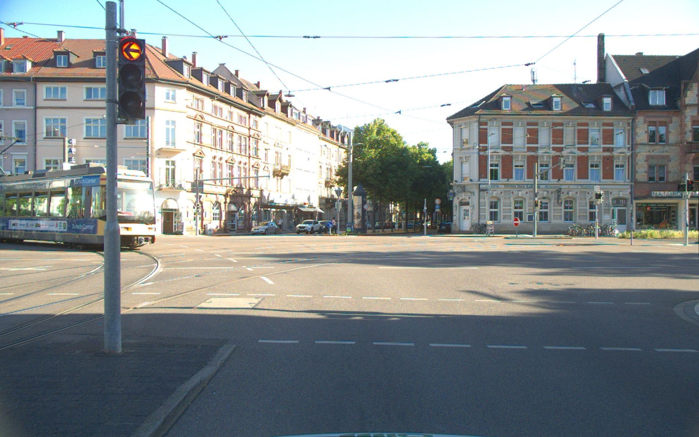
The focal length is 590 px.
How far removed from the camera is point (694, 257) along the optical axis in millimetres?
21490

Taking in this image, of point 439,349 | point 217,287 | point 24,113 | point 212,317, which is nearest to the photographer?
point 439,349

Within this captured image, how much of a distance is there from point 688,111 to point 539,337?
59.6 metres

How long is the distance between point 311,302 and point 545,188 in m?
51.9

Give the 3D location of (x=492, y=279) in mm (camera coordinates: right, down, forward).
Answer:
(3296, 1471, 14143)

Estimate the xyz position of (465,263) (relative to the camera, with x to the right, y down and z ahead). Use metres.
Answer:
(3.49, 1.45, 18.52)

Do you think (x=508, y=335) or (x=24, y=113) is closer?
(x=508, y=335)

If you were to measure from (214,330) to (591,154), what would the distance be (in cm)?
5681

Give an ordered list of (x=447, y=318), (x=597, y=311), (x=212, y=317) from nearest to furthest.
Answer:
(x=212, y=317), (x=447, y=318), (x=597, y=311)

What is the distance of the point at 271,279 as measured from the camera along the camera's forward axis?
13.3 m

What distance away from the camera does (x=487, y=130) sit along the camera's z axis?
57.9 metres

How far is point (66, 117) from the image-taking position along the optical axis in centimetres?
5706

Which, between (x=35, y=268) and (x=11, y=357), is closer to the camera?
(x=11, y=357)

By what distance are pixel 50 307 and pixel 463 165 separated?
53010 mm

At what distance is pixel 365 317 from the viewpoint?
8660mm

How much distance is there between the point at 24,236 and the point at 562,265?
24.5 m

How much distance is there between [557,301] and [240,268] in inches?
339

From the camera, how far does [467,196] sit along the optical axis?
192 ft

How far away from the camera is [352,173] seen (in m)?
68.5

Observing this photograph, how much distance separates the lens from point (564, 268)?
55.7 feet

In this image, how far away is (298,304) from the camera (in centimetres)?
970

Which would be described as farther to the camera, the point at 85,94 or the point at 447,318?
the point at 85,94

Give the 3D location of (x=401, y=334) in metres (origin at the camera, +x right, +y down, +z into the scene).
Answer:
(0.60, 1.47, 7.56)
